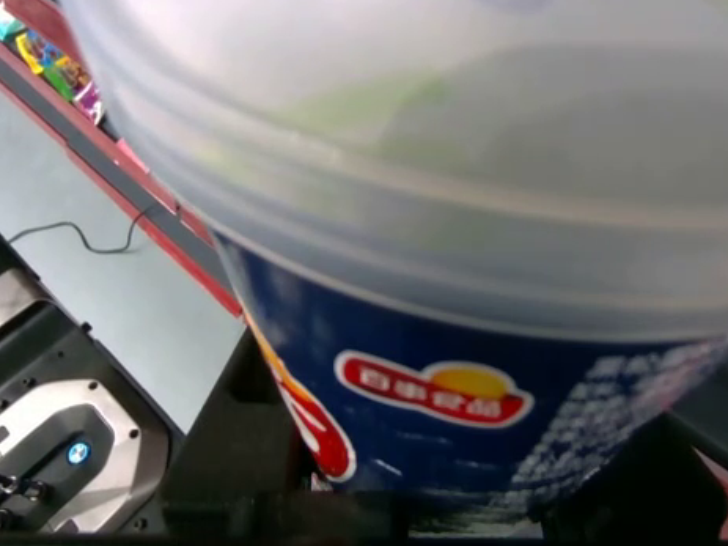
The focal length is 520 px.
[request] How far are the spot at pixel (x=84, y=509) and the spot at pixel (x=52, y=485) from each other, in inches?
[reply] 1.6
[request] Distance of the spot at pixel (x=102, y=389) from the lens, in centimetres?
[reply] 42.7
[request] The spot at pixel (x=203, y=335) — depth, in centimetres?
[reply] 125.5
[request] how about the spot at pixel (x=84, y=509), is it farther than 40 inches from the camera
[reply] No.
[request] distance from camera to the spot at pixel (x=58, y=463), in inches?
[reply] 16.1
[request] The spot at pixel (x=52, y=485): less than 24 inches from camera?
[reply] Yes.
